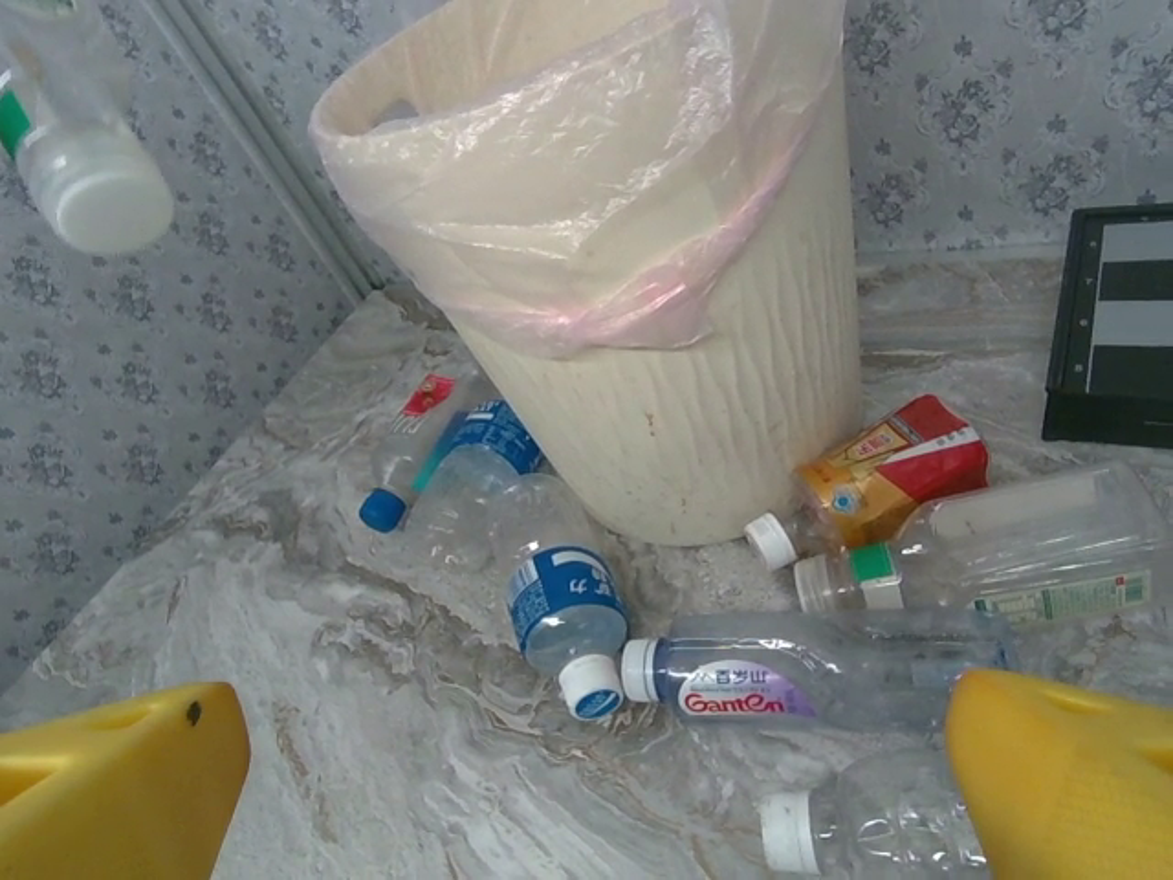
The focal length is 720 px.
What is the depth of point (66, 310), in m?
0.684
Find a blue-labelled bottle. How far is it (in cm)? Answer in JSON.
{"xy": [569, 615], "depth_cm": 38.7}
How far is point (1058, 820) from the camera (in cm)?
7.3
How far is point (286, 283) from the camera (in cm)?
88.2
